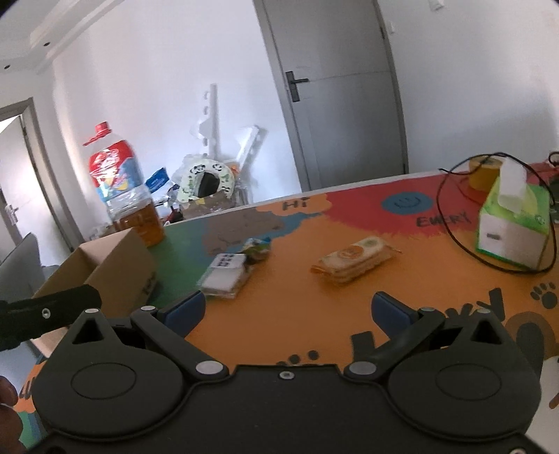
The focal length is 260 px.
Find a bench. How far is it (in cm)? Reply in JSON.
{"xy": [314, 314], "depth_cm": 26.5}
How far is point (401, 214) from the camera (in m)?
0.39
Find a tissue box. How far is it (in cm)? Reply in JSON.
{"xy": [510, 227], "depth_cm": 21.2}
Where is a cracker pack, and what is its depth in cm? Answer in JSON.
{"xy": [352, 260], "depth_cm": 28.8}
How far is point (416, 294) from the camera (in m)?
0.25
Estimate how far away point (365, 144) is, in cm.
180.2
